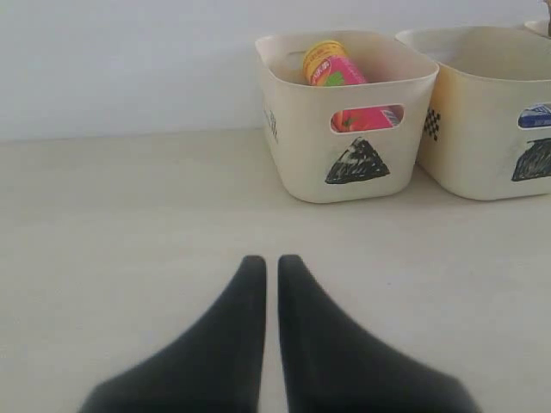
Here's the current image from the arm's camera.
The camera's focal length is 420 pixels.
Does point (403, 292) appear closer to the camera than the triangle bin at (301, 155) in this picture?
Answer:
yes
